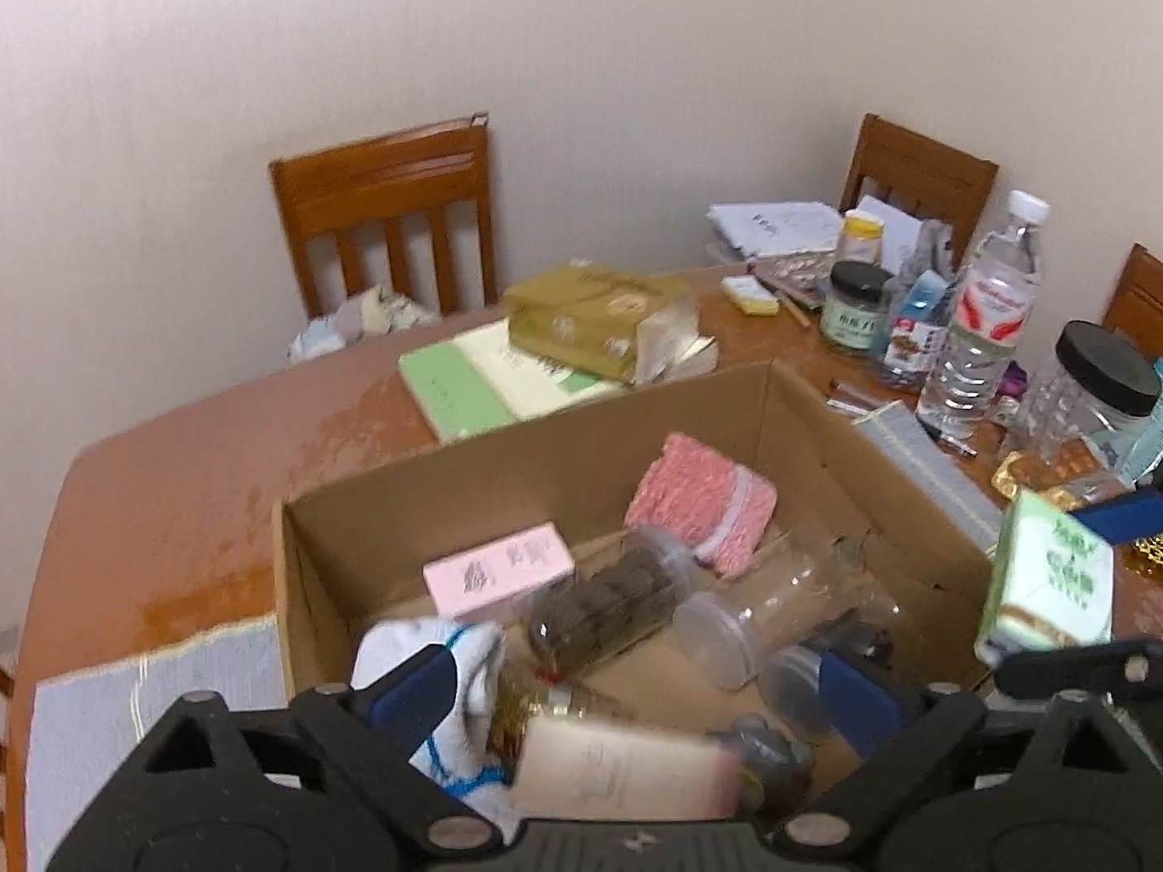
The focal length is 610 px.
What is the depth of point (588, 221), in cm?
113.6
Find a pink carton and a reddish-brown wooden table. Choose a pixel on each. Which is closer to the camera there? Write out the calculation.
Pink carton: pixel (499, 569), depth ≈ 32.9 cm
Reddish-brown wooden table: pixel (196, 482), depth ≈ 41.5 cm
Comparison: 32.9 < 41.5
Closer to the camera: pink carton
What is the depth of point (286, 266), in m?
0.91
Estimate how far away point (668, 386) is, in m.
0.33
